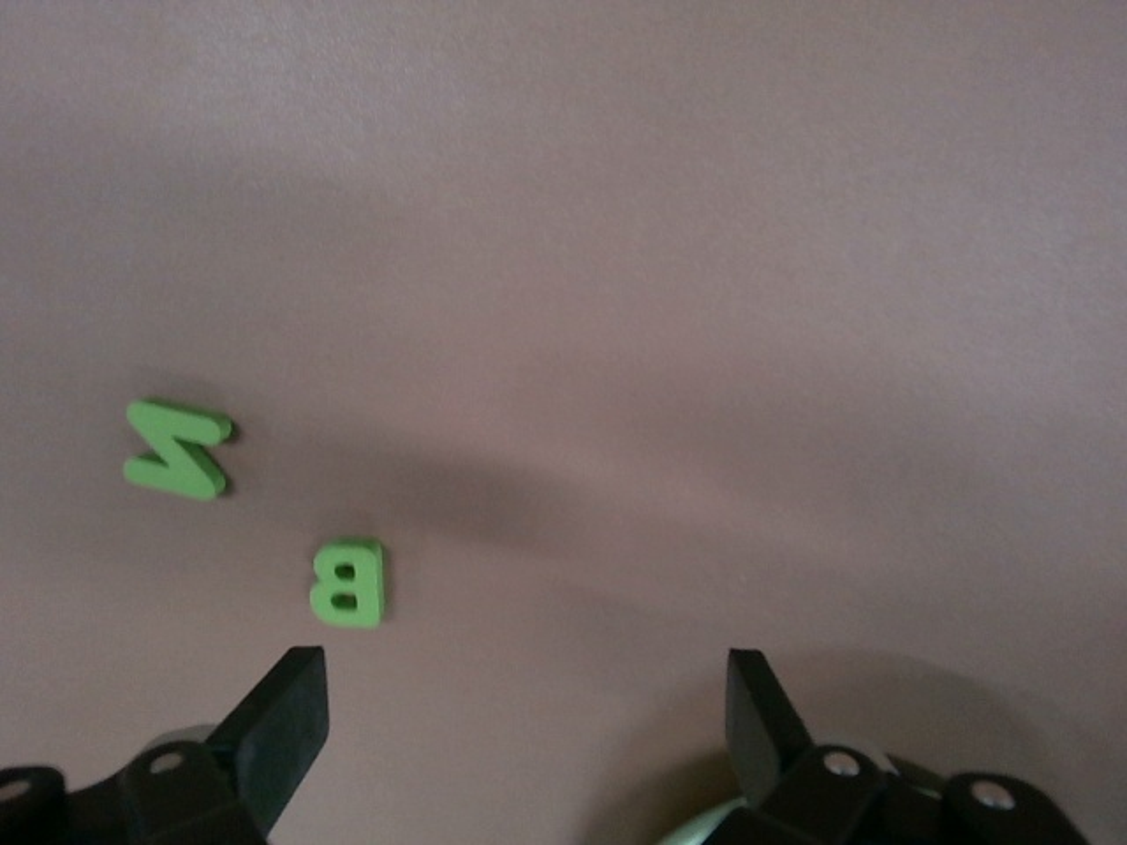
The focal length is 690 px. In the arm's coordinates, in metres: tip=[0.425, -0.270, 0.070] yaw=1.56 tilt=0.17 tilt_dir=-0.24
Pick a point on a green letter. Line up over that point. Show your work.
Green letter: pixel (178, 467)
Spot straight below the gripper: (548, 551)
Error right in the picture ≈ -0.122 m
Error up in the picture ≈ 0.036 m
Picture right, in the arm's axes = (cos(yaw), sin(yaw)) = (cos(1.56), sin(1.56)) = (0.011, 1.000)
Picture up, in the arm's axes = (-sin(yaw), cos(yaw)) = (-1.000, 0.011)
Move = error right × picture right + error up × picture up = -0.122 × (0.011, 1.000) + 0.036 × (-1.000, 0.011) = (-0.037, -0.122) m
New position = tip + move = (0.425, -0.270) + (-0.037, -0.122) = (0.388, -0.392) m
Length of the move = √((-0.037)² + (-0.122)²) = 0.127 m
Lined up before moving (within 0.02 m)? 0.127 ≥ 0.02, so no
